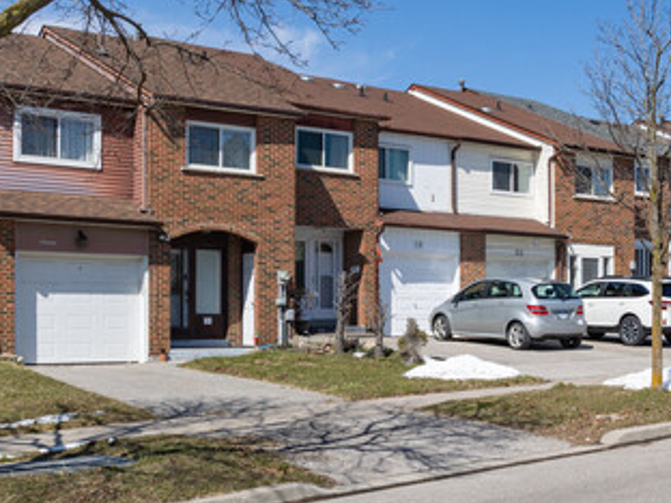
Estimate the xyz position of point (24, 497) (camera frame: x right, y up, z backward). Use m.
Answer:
(-2.39, -1.90, -9.21)

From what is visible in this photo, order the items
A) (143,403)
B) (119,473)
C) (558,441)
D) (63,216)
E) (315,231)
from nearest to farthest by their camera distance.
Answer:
(119,473) < (558,441) < (143,403) < (63,216) < (315,231)

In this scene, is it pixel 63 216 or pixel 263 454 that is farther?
pixel 63 216

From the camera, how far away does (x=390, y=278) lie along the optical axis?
2781 centimetres

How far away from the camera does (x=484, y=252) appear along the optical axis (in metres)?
29.5

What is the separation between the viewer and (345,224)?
26830 mm

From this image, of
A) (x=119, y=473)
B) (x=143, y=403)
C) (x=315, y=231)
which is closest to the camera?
(x=119, y=473)

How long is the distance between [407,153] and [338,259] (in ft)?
11.8

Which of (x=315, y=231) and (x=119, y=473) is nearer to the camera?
(x=119, y=473)

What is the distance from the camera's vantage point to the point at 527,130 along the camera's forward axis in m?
31.8

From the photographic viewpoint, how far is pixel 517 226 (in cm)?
2993

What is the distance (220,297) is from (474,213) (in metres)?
8.49

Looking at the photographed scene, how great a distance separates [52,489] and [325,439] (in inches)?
153

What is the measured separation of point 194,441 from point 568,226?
20900 millimetres

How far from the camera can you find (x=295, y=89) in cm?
2864

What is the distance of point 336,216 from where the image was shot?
26732 mm

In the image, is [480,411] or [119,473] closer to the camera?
[119,473]

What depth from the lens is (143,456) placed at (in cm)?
1125

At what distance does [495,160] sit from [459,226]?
359 cm

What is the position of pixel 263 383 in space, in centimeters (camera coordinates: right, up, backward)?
(-110, -204, -1793)

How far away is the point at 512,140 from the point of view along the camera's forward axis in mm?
31341

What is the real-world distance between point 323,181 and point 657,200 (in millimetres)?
12756

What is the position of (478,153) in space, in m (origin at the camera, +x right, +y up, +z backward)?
(3.92, 2.68, -30.80)
